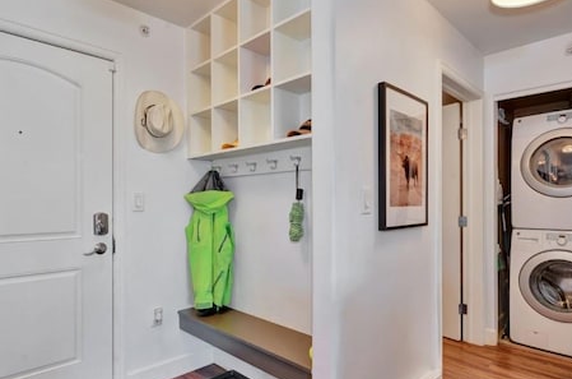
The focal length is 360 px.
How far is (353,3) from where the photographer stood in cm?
159

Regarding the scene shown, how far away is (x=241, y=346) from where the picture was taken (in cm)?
197

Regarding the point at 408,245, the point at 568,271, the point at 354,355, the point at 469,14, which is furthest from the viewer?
the point at 568,271

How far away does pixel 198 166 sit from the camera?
2.57m

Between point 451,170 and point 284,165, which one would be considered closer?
point 284,165

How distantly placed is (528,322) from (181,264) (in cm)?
270

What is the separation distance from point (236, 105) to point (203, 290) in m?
1.20

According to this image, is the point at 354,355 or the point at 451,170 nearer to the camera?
the point at 354,355

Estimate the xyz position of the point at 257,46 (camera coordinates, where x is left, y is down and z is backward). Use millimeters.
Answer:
(168, -828, -2145)

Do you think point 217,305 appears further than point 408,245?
Yes

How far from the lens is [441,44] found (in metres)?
2.31

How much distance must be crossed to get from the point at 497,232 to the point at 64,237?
3.16 m

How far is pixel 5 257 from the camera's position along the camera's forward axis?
5.72ft

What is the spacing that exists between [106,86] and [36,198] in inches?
29.8

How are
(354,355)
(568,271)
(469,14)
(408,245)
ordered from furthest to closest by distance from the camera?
(568,271), (469,14), (408,245), (354,355)

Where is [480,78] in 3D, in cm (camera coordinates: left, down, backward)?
(-150, -85, -288)

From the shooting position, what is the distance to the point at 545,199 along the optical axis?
9.38 ft

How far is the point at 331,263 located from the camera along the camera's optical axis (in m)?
1.45

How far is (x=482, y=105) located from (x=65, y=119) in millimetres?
2933

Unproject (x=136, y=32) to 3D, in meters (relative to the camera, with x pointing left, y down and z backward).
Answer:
(0.94, -0.98, -2.28)

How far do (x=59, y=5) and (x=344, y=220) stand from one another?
6.28 ft

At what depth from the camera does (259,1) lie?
2.22m

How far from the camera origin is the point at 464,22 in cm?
243
